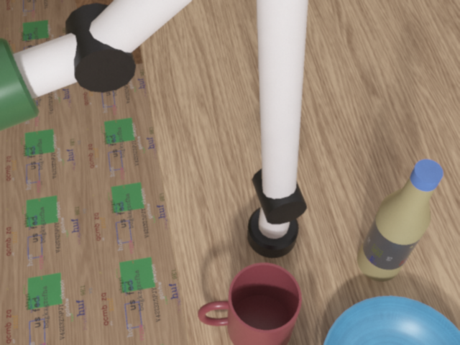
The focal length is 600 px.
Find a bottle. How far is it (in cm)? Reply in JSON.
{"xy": [399, 223], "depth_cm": 68.3}
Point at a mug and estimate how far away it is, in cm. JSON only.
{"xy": [259, 306], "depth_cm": 78.0}
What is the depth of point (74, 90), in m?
2.104
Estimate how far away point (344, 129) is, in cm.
94.3
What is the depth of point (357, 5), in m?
1.096
